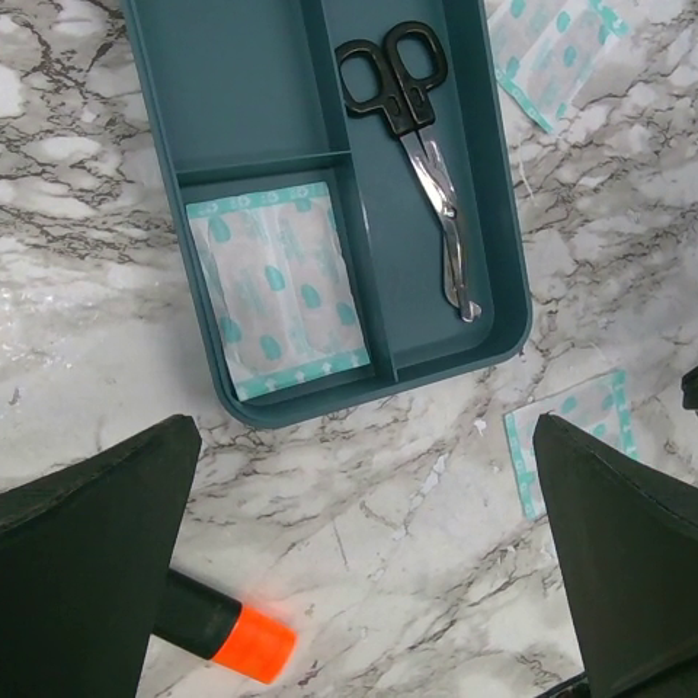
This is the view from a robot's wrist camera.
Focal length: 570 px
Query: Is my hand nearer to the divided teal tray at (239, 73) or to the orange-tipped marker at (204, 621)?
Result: The orange-tipped marker sits closer.
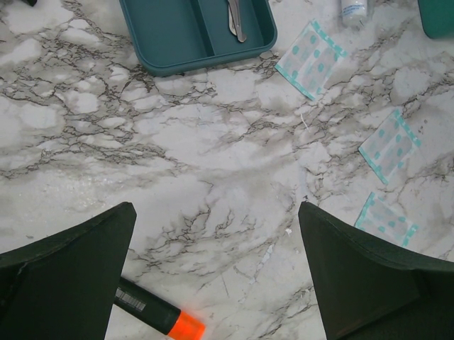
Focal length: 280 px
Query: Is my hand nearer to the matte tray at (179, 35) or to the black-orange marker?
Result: The black-orange marker sits closer.
